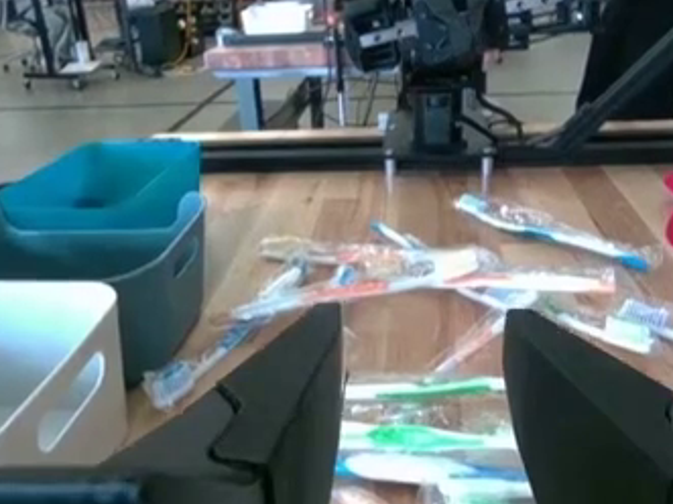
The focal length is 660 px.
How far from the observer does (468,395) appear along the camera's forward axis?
1.222ft

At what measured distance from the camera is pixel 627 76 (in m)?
0.698

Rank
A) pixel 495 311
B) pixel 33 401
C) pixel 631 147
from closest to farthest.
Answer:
pixel 33 401 < pixel 495 311 < pixel 631 147

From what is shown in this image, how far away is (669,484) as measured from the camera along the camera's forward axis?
58 mm

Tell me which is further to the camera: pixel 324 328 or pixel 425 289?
pixel 425 289

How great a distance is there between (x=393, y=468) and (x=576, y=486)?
0.245 m

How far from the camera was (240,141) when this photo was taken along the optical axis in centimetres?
86.4

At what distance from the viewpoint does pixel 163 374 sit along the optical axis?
0.399 m

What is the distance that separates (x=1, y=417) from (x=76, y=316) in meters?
0.086

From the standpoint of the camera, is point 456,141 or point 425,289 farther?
point 456,141

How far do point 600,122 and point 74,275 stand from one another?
55.8cm

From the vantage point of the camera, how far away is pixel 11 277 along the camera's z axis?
527 mm

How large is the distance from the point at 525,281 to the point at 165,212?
299mm

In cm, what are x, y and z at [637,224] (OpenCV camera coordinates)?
(26.9, -2.5, 57.5)

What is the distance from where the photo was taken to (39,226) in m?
0.521

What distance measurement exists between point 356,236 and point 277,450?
0.533 metres

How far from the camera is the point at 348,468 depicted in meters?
0.318

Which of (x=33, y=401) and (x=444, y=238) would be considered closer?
(x=33, y=401)

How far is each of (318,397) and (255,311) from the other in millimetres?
389

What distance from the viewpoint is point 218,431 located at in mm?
68

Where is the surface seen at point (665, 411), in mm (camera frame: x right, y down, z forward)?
(35, 17, 69)

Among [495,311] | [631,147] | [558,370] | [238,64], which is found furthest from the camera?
[238,64]

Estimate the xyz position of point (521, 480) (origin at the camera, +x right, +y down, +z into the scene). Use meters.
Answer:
(0.085, 0.105, 0.301)
